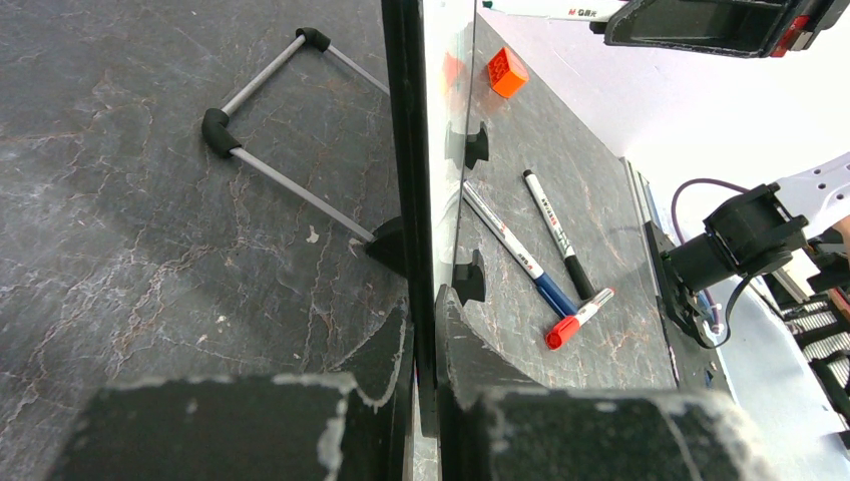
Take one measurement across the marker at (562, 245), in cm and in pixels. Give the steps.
True span ~ 13.7 cm
Edges: (524, 171), (590, 297)
Apparent span = sqrt((590 - 524)**2 + (297 - 171)**2) = 142 px
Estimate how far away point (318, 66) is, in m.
0.303
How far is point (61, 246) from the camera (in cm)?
14.5
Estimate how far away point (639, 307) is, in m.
0.454
